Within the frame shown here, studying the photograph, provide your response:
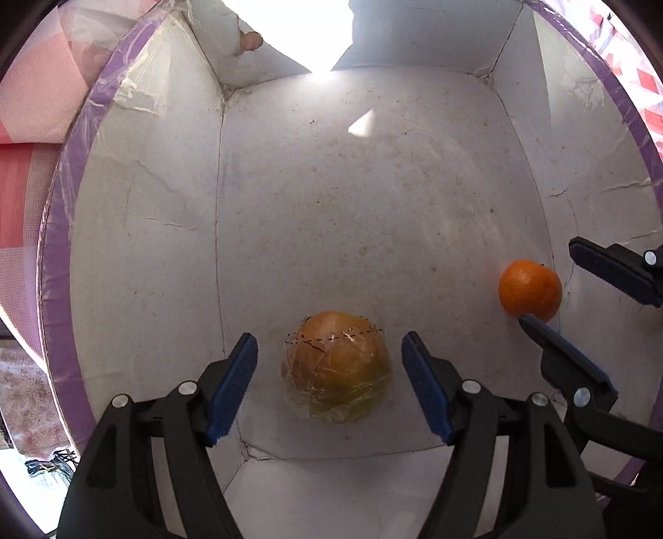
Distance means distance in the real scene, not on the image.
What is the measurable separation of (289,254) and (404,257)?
0.068m

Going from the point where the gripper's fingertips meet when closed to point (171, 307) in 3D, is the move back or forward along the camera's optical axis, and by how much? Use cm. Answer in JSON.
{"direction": "back", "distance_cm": 2.5}

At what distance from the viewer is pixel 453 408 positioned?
0.066 m

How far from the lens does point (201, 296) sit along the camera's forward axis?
5.22 inches

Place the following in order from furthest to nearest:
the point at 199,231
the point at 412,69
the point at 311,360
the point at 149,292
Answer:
1. the point at 412,69
2. the point at 199,231
3. the point at 311,360
4. the point at 149,292

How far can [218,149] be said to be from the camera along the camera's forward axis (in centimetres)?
16.0

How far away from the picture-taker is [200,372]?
117 mm

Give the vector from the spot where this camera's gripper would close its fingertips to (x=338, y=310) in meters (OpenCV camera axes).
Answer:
(0.005, -0.013, 0.015)

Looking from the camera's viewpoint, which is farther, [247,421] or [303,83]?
[303,83]

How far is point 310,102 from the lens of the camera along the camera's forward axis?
0.529 feet

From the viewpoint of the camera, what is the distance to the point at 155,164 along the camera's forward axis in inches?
3.72

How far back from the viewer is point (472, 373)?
0.134 meters

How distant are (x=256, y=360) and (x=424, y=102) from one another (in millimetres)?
207

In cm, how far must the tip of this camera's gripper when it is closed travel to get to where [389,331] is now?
3.6

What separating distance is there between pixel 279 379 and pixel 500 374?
0.471 ft

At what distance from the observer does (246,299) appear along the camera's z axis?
0.150m

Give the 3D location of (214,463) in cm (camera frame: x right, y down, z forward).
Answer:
(-6.5, 10.7, 10.3)

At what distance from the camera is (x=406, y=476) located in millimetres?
120

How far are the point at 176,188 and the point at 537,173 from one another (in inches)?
9.77

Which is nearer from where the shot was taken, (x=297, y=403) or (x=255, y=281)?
(x=297, y=403)

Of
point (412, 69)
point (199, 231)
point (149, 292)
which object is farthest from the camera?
point (412, 69)

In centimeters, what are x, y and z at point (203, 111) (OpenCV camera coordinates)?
(-8.6, -11.0, 13.3)

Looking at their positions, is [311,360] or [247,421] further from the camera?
[247,421]

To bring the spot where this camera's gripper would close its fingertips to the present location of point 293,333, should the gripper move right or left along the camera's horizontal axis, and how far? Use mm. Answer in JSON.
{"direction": "left", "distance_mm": 21}

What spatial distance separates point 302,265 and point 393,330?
65mm

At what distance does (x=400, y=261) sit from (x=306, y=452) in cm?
13.6

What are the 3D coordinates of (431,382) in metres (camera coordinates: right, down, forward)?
(0.035, 0.039, 0.079)
